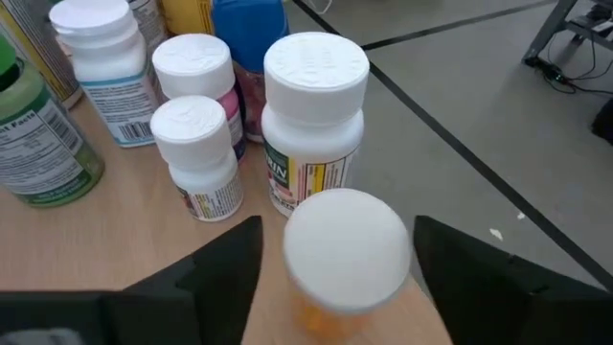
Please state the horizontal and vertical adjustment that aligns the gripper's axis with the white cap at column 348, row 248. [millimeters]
3 mm to the right, 6 mm down
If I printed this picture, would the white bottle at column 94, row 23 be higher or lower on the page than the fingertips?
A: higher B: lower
A
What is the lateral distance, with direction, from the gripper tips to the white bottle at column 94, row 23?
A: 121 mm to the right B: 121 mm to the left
B
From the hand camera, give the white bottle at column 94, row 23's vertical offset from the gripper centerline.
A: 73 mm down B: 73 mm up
B
